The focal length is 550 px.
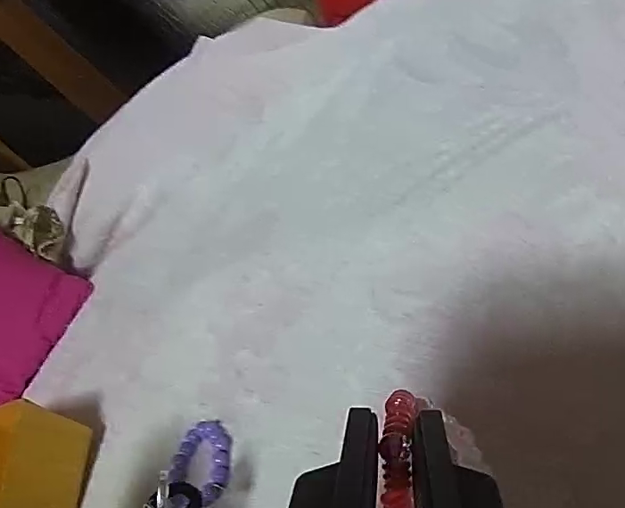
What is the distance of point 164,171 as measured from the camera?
25.74 inches

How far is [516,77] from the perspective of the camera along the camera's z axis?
0.952 ft

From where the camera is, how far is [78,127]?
1056 mm

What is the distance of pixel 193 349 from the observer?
36.2cm

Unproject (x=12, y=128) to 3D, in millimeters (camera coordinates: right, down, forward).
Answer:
(-684, -284, 1087)

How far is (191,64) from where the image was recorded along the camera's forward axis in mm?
680

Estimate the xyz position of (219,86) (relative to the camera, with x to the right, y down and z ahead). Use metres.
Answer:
(-0.113, -0.199, 0.627)

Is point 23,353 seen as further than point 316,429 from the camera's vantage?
Yes

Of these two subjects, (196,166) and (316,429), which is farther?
(196,166)

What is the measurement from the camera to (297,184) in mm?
394

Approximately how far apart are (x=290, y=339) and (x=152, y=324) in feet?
0.627

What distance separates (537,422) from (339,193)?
208mm

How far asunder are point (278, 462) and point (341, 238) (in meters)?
0.129

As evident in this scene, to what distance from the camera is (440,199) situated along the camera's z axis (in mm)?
270

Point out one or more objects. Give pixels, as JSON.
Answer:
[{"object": "red bead bracelet", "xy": [397, 455]}]

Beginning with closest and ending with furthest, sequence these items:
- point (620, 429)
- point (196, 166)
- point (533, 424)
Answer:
point (620, 429) < point (533, 424) < point (196, 166)

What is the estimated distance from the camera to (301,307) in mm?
299

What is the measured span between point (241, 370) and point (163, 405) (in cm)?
8.2
